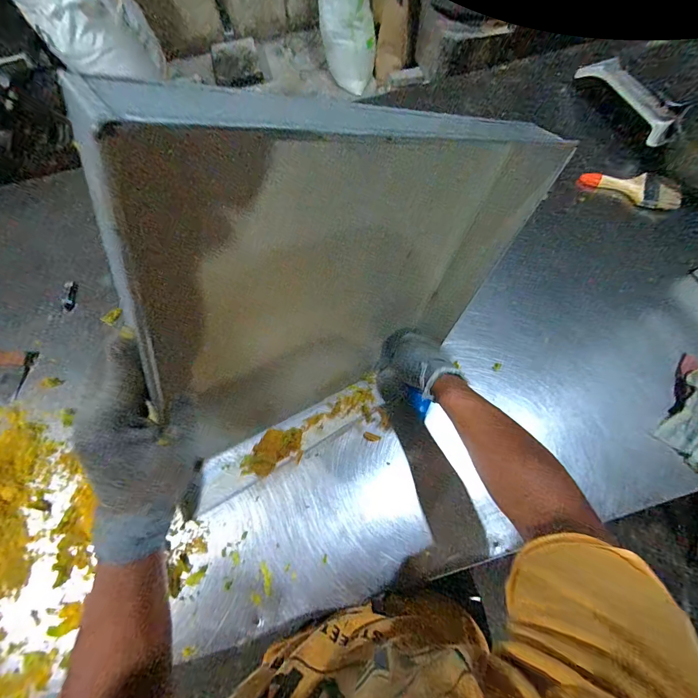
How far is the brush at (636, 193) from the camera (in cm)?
84.9
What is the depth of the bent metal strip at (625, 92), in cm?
91.0
